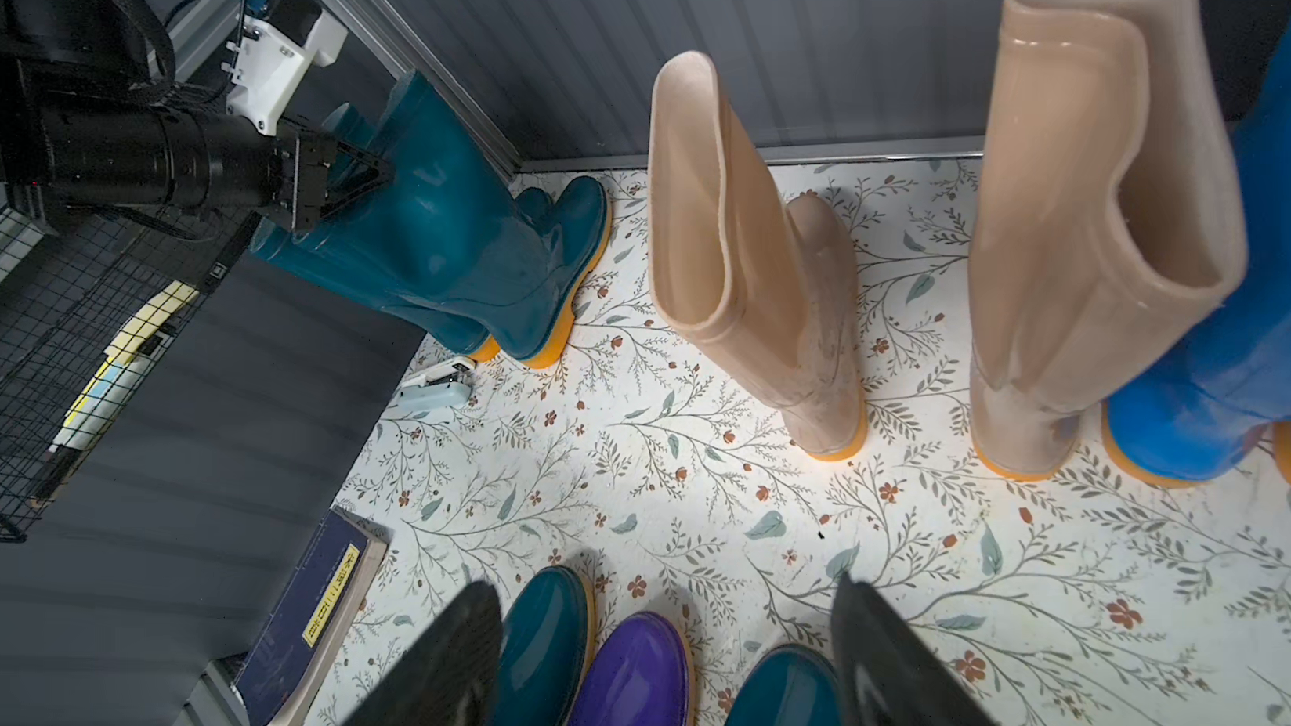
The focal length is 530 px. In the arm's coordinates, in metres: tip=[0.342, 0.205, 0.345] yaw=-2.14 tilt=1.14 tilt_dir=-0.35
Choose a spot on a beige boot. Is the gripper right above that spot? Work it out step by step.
Beige boot: pixel (751, 263)
Spot straight below the gripper: (899, 695)
Error right in the picture ≈ 0.000 m
Error up in the picture ≈ 0.135 m
Picture right, in the arm's axes = (cos(yaw), sin(yaw)) = (cos(-2.14), sin(-2.14)) = (-0.539, -0.842)
Picture up, in the arm's axes = (-sin(yaw), cos(yaw)) = (0.842, -0.539)
Move = error right × picture right + error up × picture up = 0.000 × (-0.539, -0.842) + 0.135 × (0.842, -0.539) = (0.114, -0.073) m
Goal = tip + move = (0.342, 0.205) + (0.114, -0.073) = (0.456, 0.132) m
Distance to move = √(0.114² + (-0.073)²) = 0.135 m
Lined up (within 0.02 m)? 0.135 ≥ 0.02, so no
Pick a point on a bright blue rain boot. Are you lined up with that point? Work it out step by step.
Bright blue rain boot: pixel (1263, 357)
Spot straight below the gripper: (899, 695)
Error right in the picture ≈ 0.165 m
Error up in the picture ≈ 0.084 m
Picture right, in the arm's axes = (cos(yaw), sin(yaw)) = (cos(-2.14), sin(-2.14)) = (-0.539, -0.842)
Picture up, in the arm's axes = (-sin(yaw), cos(yaw)) = (0.842, -0.539)
Move = error right × picture right + error up × picture up = 0.165 × (-0.539, -0.842) + 0.084 × (0.842, -0.539) = (-0.018, -0.184) m
Goal = tip + move = (0.342, 0.205) + (-0.018, -0.184) = (0.324, 0.021) m
Distance to move = √((-0.018)² + (-0.184)²) = 0.185 m
Lined up (within 0.02 m)? 0.185 ≥ 0.02, so no
